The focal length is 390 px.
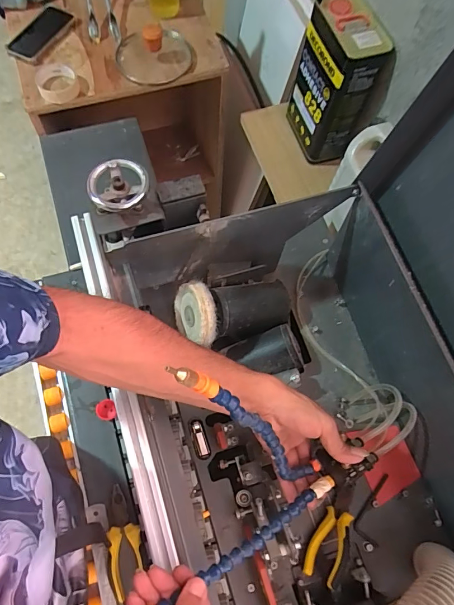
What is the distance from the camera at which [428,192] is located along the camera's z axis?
0.510 metres

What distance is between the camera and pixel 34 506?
304 millimetres

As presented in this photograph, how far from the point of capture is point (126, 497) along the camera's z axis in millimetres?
522

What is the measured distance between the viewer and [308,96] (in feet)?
2.845

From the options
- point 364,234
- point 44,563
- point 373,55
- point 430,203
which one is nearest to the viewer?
point 44,563

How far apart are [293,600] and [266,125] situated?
100.0cm

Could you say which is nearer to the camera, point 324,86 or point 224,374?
point 224,374

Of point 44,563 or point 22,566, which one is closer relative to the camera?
point 22,566

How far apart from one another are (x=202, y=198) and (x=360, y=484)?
0.465m

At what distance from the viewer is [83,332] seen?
32.8 cm

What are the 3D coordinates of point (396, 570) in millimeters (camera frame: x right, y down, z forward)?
(242, 384, 517)

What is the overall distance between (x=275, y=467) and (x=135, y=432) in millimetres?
175

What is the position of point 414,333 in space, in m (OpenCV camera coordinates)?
(0.252, 0.046, 0.536)

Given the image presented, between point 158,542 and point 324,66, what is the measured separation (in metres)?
0.844

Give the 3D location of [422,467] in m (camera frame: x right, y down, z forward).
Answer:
(0.293, 0.251, 0.568)

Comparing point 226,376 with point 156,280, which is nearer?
point 226,376

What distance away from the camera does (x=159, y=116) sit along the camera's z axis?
1290 millimetres

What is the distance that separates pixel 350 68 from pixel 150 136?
0.825 meters

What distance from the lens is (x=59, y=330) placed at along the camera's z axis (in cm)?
31.3

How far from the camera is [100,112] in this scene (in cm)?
90.5

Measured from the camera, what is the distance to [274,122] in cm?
102.3

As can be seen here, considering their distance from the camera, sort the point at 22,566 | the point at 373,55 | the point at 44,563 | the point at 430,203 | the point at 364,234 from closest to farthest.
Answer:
1. the point at 22,566
2. the point at 44,563
3. the point at 430,203
4. the point at 364,234
5. the point at 373,55

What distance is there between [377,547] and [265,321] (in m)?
0.366
